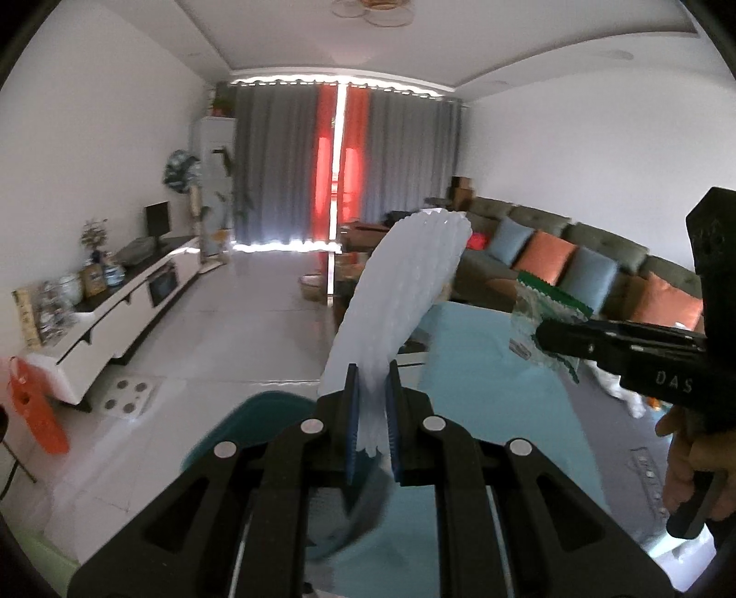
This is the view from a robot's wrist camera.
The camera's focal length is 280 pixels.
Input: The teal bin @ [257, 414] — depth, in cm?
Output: 34.2
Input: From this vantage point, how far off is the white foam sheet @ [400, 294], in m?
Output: 0.111
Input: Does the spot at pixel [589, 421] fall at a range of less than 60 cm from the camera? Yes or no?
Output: yes
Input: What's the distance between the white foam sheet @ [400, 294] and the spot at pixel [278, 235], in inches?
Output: 154.9
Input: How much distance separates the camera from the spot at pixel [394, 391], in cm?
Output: 9.3
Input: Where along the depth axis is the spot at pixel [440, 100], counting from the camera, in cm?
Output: 332.7
